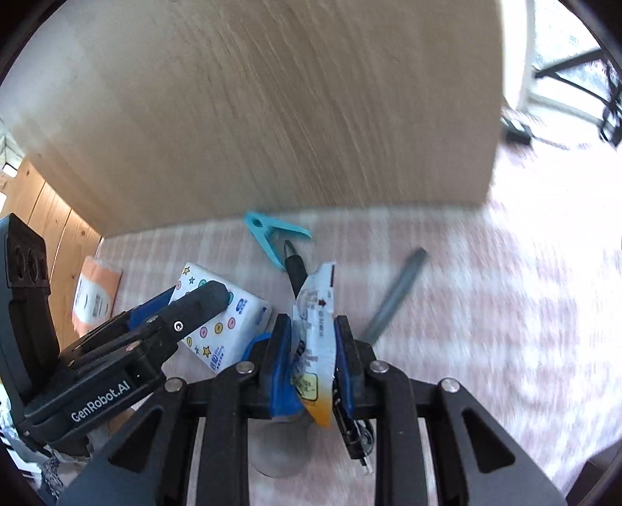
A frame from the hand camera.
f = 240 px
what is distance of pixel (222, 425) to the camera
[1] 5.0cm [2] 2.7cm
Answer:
1
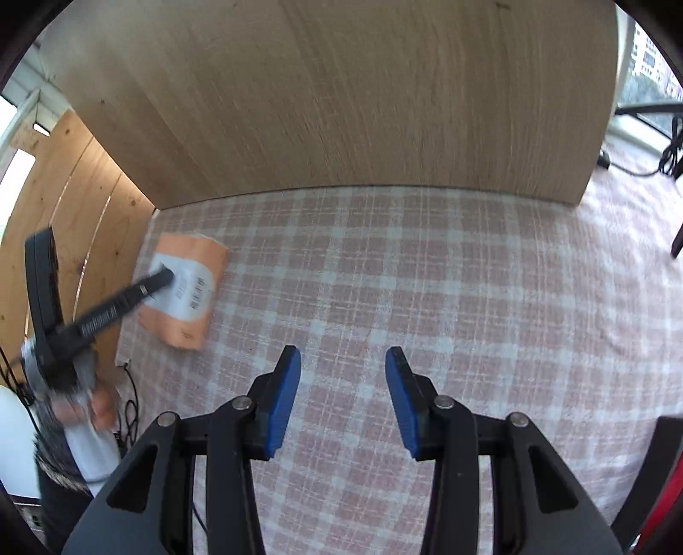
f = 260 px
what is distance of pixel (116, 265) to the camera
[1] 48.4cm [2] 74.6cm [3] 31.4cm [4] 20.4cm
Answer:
3
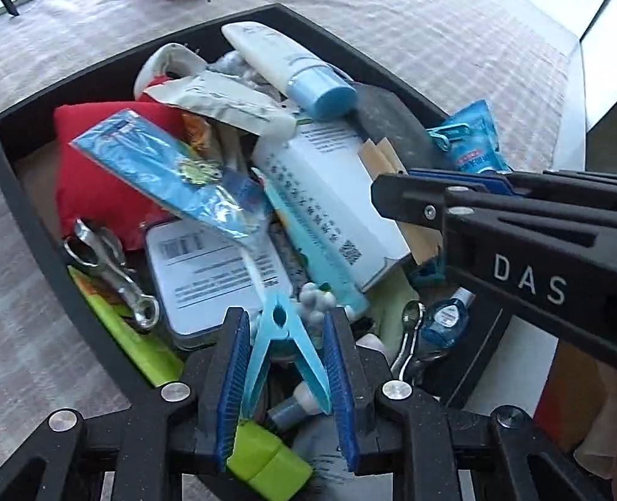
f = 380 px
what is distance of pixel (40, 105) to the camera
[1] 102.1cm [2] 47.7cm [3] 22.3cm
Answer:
3
